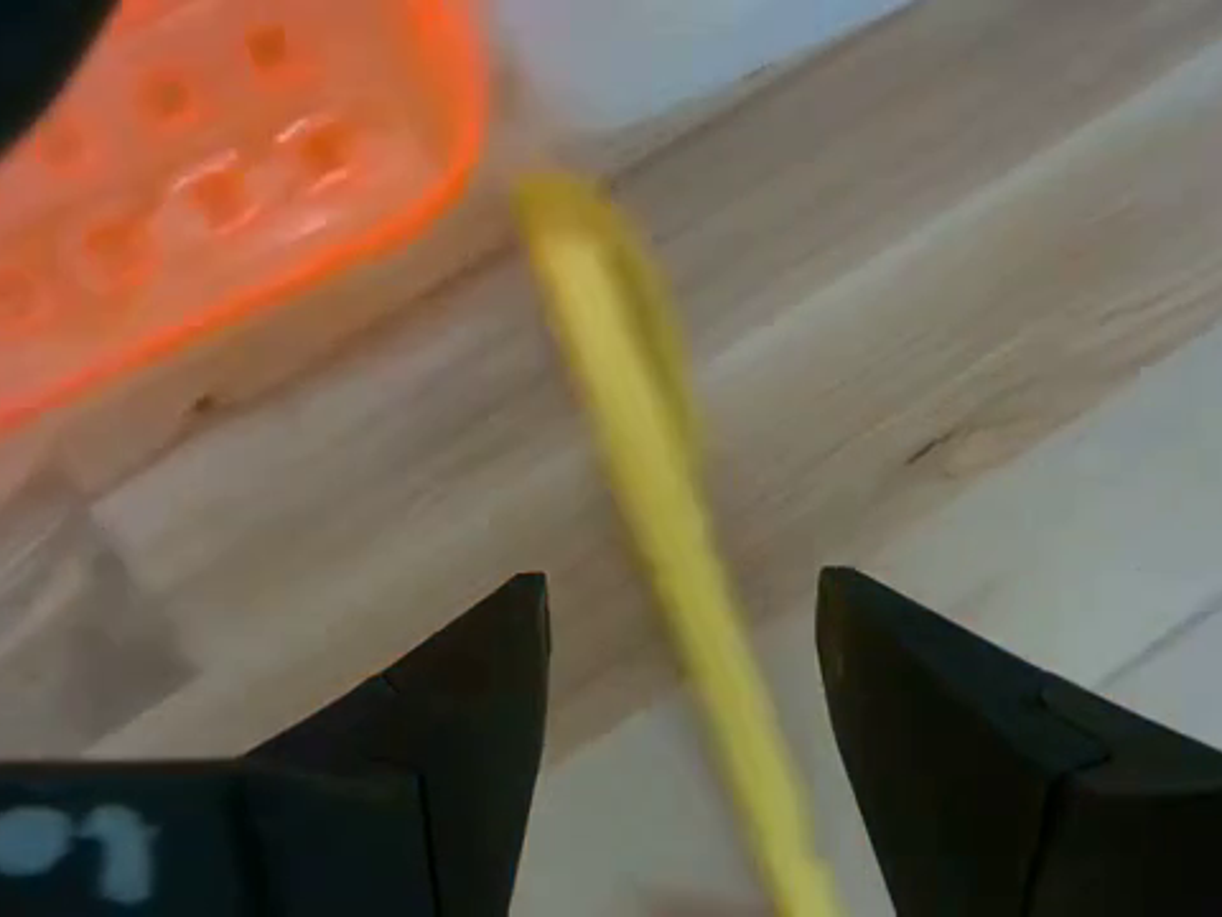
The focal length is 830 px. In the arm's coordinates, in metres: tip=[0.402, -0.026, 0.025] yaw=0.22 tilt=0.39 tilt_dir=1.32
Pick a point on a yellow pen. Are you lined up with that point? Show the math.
Yellow pen: at (650, 485)
Where the gripper would land: (650, 582)
Error right in the image ≈ -0.001 m
Error up in the image ≈ 0.016 m
Image right, in the arm's axes = (cos(yaw), sin(yaw)) = (cos(0.22), sin(0.22)) = (0.976, 0.218)
Image up, in the arm's axes = (-sin(yaw), cos(yaw)) = (-0.218, 0.976)
Move = error right × image right + error up × image up = -0.001 × (0.976, 0.218) + 0.016 × (-0.218, 0.976) = (-0.004, 0.015) m
New position = tip + move = (0.402, -0.026) + (-0.004, 0.015) = (0.398, -0.011) m
Distance to move = √((-0.004)² + 0.015²) = 0.016 m
Lined up (within 0.02 m)? 0.016 < 0.02, so yes
